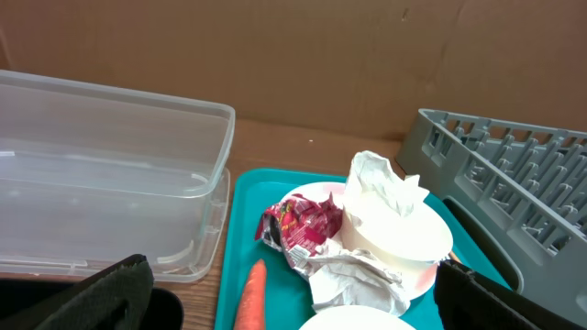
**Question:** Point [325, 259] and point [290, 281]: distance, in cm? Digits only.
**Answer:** 4.9

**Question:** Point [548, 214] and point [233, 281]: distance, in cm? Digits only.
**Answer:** 31.8

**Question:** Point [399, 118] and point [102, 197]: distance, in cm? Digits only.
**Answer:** 55.8

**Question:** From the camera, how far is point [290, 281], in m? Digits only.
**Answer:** 0.286

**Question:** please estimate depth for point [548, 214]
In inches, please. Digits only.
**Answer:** 11.7

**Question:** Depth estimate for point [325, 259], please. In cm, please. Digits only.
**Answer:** 26.2

